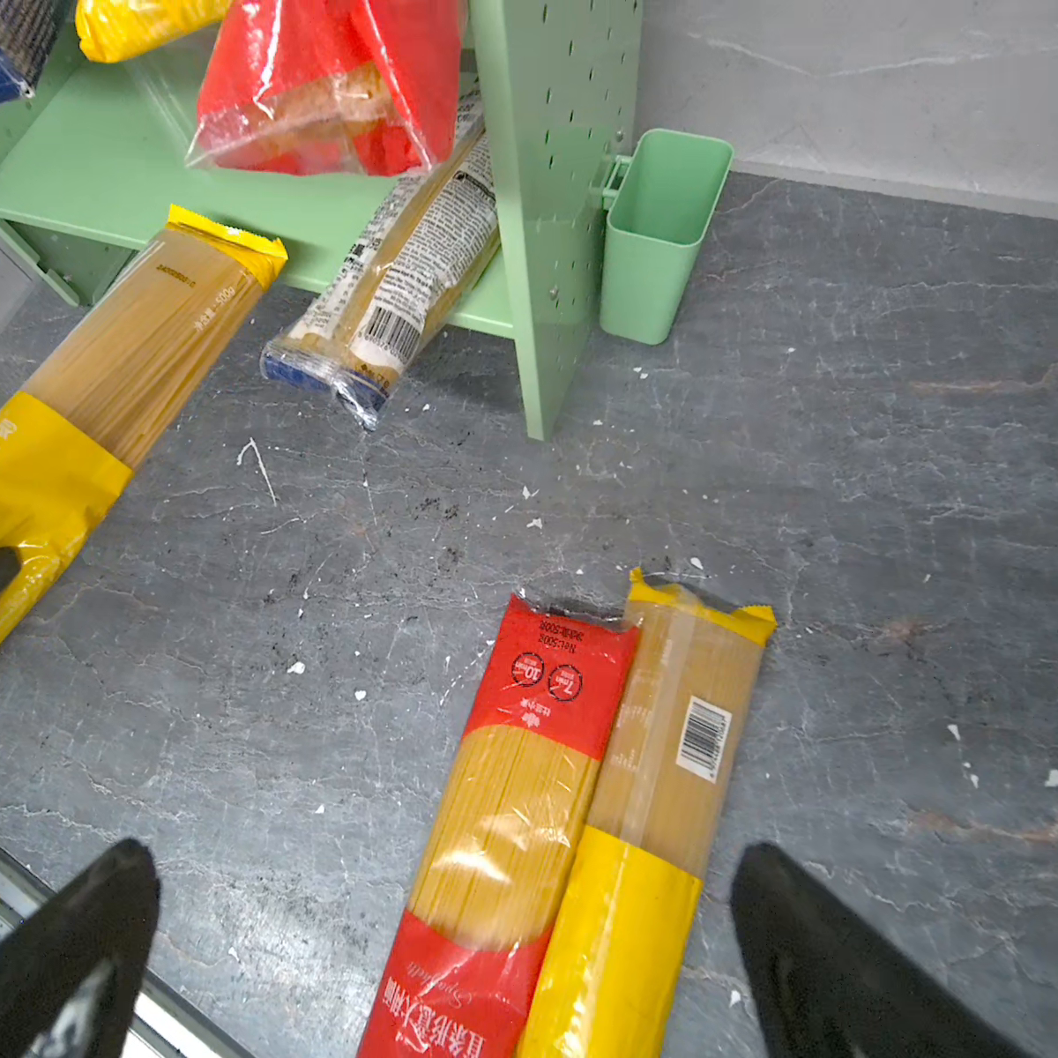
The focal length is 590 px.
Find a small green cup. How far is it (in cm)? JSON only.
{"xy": [674, 178], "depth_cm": 42.4}
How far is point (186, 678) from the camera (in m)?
0.44
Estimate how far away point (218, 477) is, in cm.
49.9
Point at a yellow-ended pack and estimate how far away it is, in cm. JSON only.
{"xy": [634, 890], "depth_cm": 30.5}
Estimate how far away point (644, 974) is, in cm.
29.5
